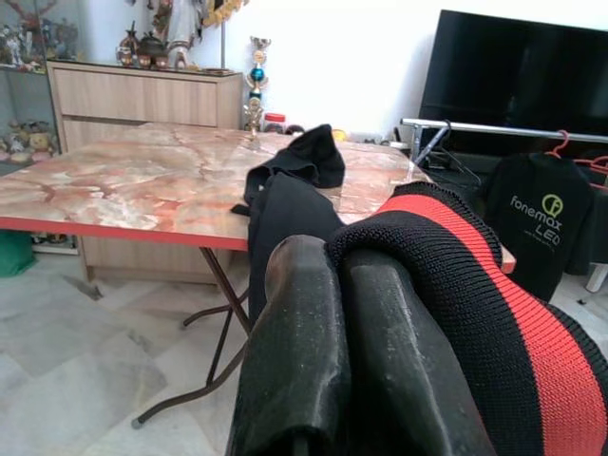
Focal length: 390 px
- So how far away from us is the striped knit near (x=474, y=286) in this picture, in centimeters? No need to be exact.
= 8
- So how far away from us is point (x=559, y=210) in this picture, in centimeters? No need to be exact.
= 133
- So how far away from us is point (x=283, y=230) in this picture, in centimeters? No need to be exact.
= 53
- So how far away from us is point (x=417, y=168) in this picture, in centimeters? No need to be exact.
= 106
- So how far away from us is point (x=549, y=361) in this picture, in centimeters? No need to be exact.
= 8
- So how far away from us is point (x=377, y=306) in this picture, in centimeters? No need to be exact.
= 7
